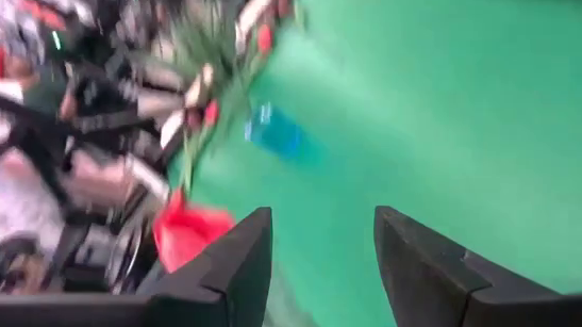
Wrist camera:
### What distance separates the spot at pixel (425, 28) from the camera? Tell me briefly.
Depth: 525 mm.

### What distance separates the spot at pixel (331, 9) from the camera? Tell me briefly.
Depth: 727 mm.

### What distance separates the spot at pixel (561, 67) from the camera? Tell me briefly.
Depth: 366 mm.

